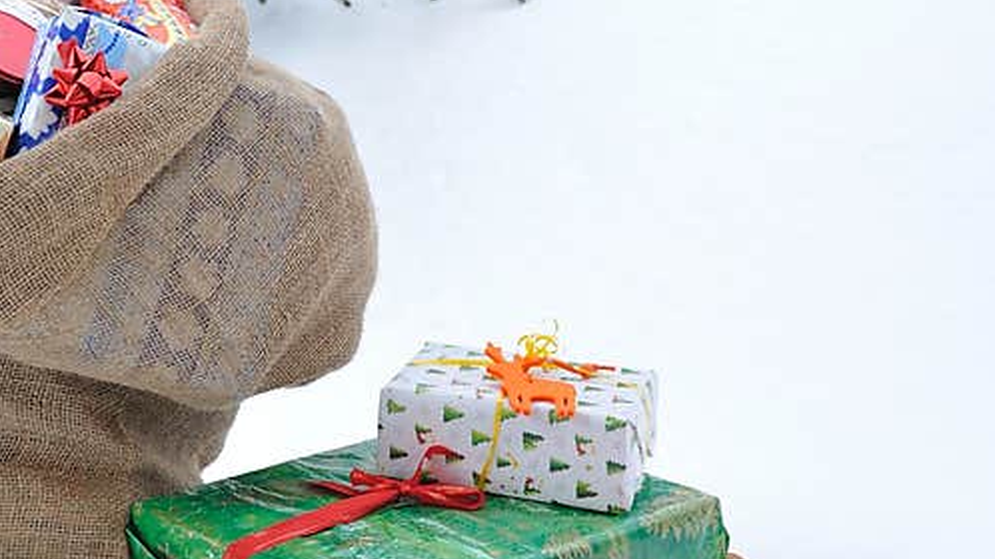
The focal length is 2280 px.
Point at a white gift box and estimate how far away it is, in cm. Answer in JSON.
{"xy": [516, 440], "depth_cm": 199.7}
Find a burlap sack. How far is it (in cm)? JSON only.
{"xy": [74, 344], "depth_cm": 187.5}
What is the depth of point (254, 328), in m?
1.984
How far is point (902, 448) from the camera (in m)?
2.643
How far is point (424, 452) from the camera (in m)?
2.035
